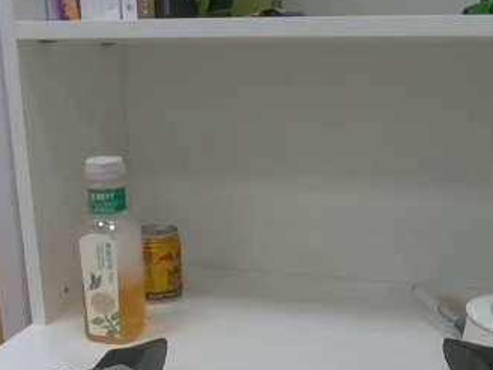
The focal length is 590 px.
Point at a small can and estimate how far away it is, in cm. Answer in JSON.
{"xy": [161, 236], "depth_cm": 74.8}
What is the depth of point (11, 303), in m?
1.00
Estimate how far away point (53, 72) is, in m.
0.69
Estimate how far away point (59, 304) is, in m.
0.73
